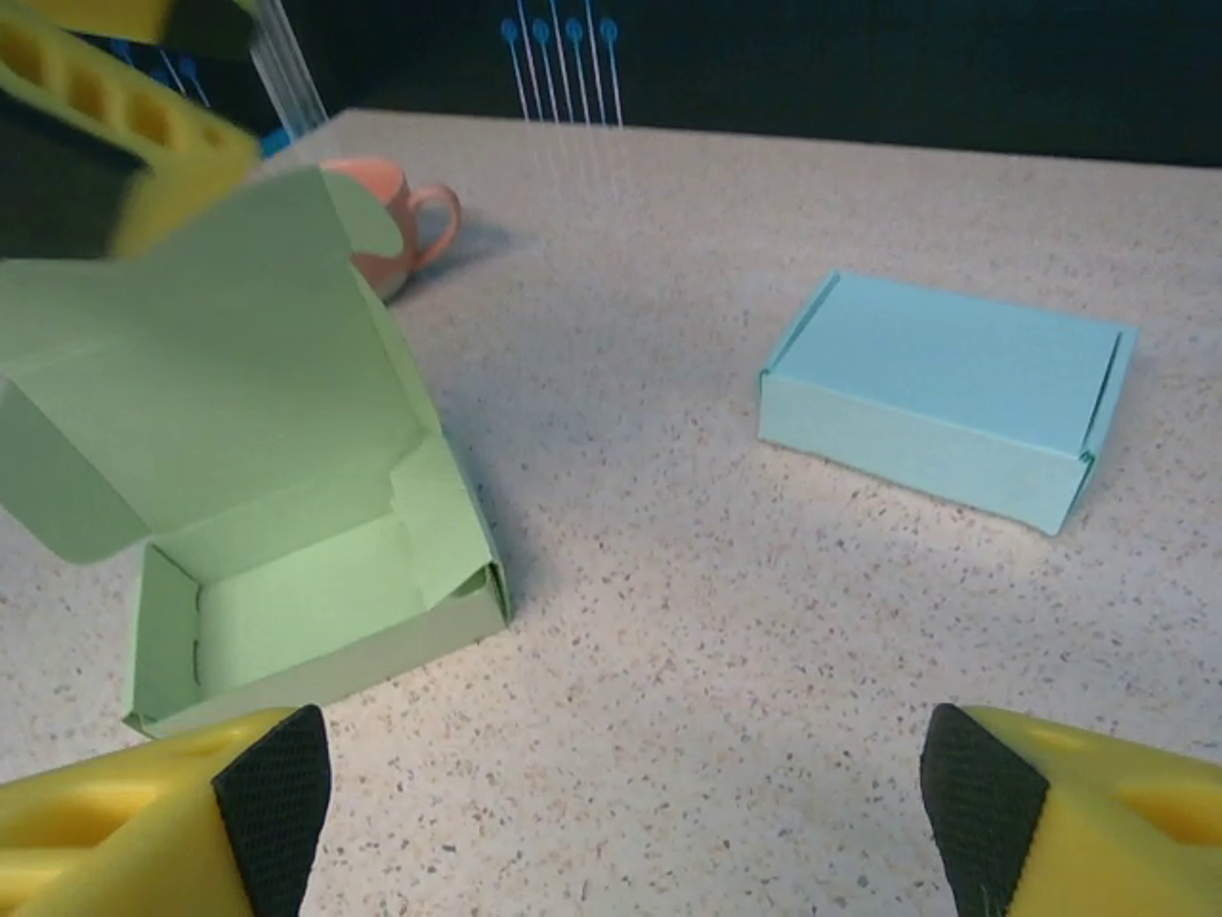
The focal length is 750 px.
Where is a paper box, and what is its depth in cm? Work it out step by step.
Location: (978, 402)
Opposite edges: (788, 331), (1105, 435)
Size in the image = sqrt((1105 - 788)^2 + (435 - 331)^2) = 334 px
True size: about 15.4 cm
Depth = focal length * true size / size in the image = 750 * 15.4 / 334 = 34.6 cm
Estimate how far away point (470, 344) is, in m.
0.504
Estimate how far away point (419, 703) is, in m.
0.323
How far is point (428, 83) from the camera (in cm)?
80.1
